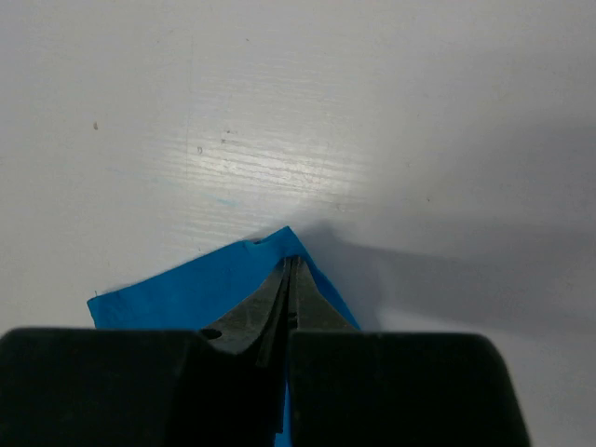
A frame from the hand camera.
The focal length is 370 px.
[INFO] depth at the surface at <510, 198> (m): 0.157
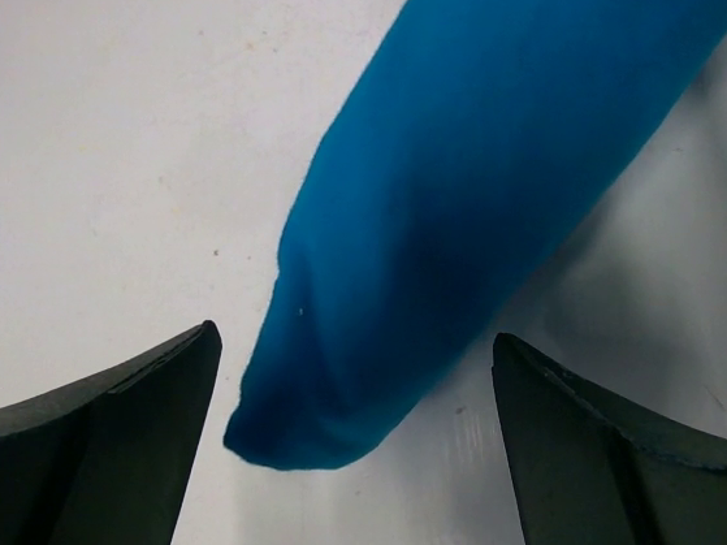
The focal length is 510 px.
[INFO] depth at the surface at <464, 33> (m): 0.115
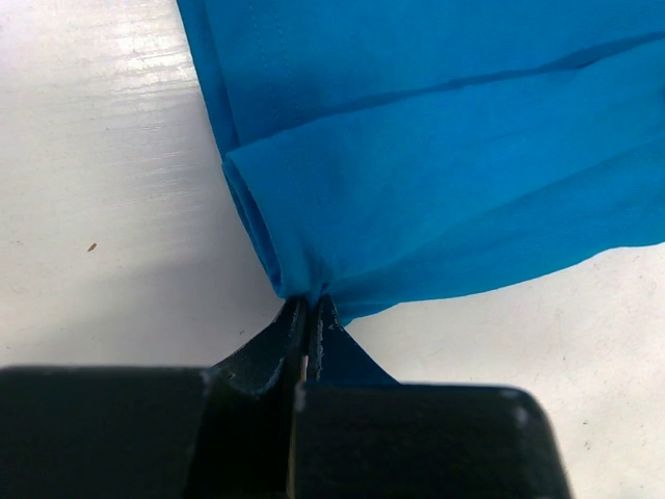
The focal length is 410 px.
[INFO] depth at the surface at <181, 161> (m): 0.127
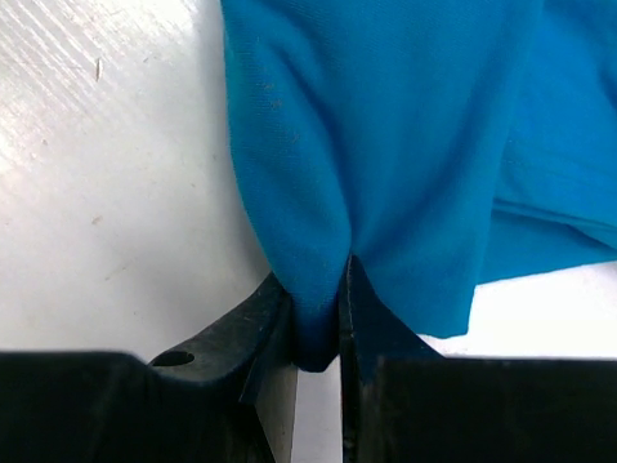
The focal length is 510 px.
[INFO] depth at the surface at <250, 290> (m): 0.155
